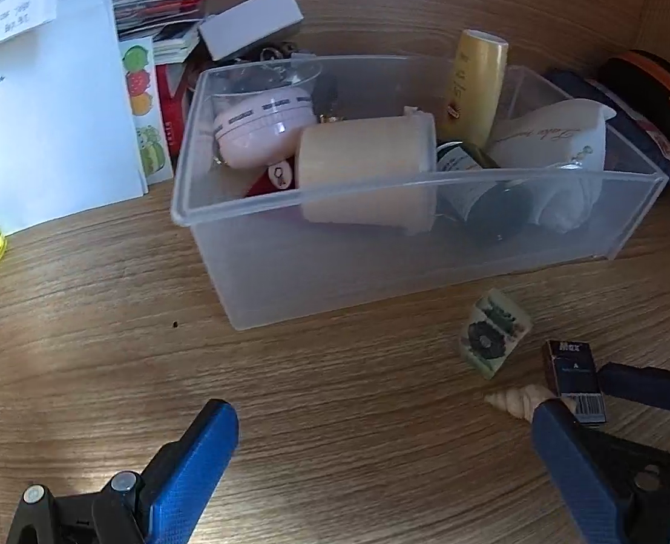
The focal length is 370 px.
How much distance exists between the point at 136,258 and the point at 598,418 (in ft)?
0.840

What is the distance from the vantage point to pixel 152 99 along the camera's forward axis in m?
0.203

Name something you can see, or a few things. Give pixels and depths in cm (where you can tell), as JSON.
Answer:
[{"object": "seashell", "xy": [515, 399], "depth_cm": 14.3}, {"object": "cream tub", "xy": [368, 161], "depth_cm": 16.6}, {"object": "clear bin", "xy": [386, 265]}, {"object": "small blue box", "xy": [572, 374], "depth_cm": 14.2}]

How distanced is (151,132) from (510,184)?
22.1 cm

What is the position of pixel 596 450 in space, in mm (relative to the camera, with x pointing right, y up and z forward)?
(61, -42, 64)

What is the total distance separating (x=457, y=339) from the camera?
168 mm

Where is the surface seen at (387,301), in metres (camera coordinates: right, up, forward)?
(0.026, -0.014, 0.182)

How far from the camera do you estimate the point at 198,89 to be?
0.611ft

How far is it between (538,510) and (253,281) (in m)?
0.148

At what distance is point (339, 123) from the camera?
0.180m

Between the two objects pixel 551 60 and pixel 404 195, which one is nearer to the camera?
pixel 404 195

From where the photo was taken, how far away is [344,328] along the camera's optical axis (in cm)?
17.1

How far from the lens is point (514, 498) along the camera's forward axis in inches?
4.52

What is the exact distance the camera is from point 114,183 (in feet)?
0.741

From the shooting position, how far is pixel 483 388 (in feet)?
0.491

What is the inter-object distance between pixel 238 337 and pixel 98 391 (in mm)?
76

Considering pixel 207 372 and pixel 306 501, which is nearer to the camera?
pixel 306 501

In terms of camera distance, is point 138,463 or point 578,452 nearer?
point 578,452
